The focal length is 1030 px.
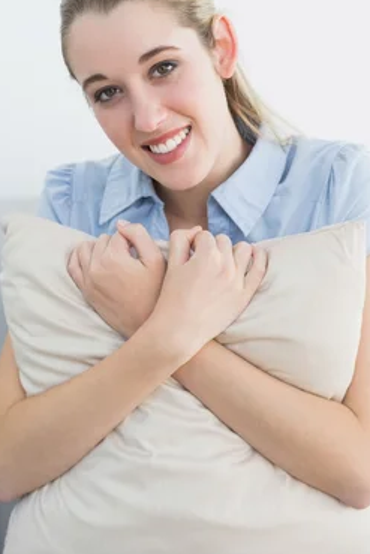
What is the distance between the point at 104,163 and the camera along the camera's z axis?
5.00 ft

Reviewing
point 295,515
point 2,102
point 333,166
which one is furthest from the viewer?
point 2,102

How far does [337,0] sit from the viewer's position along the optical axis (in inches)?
79.0

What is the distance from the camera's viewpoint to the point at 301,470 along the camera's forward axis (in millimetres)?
1149

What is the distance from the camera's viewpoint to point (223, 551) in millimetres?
1113

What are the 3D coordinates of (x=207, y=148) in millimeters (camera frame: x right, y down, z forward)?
(29, -164, 1331)

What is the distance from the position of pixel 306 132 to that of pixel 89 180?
66cm

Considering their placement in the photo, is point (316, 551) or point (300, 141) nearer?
point (316, 551)

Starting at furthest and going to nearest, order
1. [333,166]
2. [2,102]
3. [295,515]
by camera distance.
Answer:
[2,102] → [333,166] → [295,515]

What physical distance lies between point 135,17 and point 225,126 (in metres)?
0.21

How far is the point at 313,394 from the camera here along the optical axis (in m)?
1.19

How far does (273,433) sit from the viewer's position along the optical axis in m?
1.14

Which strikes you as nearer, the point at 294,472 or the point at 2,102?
the point at 294,472

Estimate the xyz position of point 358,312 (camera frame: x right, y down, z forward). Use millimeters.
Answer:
(203, 41, 1205)

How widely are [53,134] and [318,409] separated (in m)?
0.83

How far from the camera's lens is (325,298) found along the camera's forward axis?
118 centimetres

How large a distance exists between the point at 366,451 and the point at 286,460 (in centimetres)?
10

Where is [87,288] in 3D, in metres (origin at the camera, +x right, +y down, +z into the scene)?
(-0.11, 0.01, 1.21)

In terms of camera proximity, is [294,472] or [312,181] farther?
[312,181]

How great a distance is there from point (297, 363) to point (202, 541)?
225 millimetres

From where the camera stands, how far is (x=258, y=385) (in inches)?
45.4

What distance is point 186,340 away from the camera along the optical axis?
1.14 m

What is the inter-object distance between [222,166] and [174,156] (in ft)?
0.39
